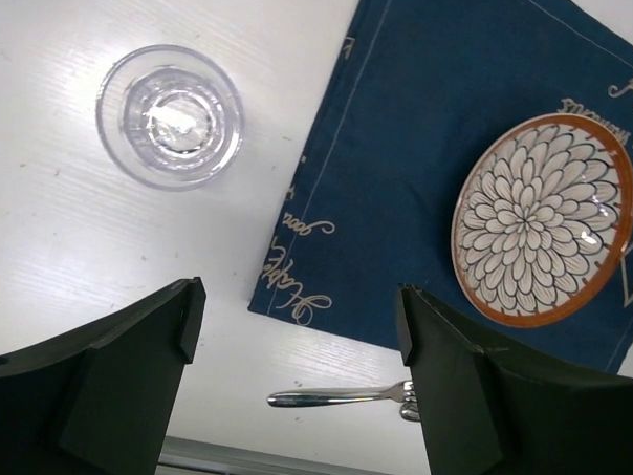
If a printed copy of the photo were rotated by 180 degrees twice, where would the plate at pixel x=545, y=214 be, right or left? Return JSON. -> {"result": "right"}
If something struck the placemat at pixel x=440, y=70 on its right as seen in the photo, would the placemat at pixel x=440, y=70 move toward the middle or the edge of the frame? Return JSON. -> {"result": "the middle"}
